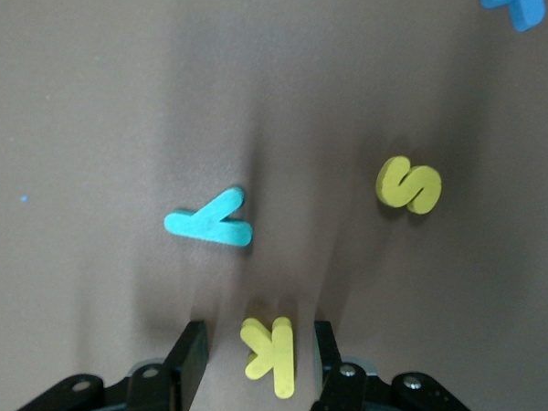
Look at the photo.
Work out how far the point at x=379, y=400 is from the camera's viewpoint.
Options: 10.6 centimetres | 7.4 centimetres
10.6 centimetres
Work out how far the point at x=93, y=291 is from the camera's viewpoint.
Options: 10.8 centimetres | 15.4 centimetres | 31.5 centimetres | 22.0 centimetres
15.4 centimetres
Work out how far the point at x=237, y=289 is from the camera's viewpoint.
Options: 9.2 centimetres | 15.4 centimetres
15.4 centimetres
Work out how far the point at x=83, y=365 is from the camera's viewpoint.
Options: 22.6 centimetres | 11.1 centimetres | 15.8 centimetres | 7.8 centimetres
15.8 centimetres
